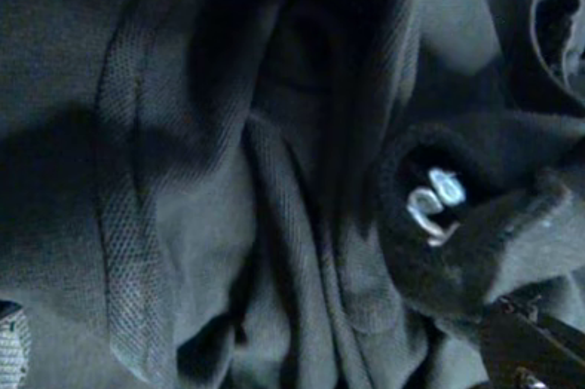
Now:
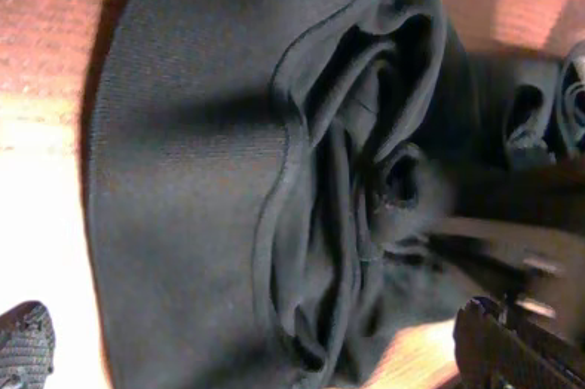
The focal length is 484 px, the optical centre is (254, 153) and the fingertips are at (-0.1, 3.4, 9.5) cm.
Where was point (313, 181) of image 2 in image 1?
[241, 206]
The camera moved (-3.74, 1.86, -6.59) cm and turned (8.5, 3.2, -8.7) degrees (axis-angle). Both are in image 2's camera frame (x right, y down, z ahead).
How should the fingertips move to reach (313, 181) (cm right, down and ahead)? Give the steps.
Match in image 1: (241, 206)
Lens distortion: small
Without the rotation = (241, 206) rotated by (-8.5, -3.2, 8.7) degrees = (200, 276)
Shift in x = 200 - 313 = -113 px
Pixels from centre = 200 - 254 = -54 px
Depth = (focal length * move right - pixels from centre * move ahead) / shift = (484 * (-3.74) - (-54) * (-6.59)) / (-113) = (-1810.16 - 355.86) / (-113) = -2166.02 / (-113) = 19.2 cm
Right of the camera = (x - centre x) * depth / focal length = (313 - 254) * 19.2 / 484 = 2.3 cm
Down from the camera = (y - centre y) * depth / focal length = (181 - 153) * 19.2 / 484 = 1.1 cm
From the fingertips = (right, down, depth) - fingertips = (2.3, 1.1, 19.2) - (-0.1, 3.4, 9.5) = (2.4, -2.3, 9.7) cm
Between the fingers? no
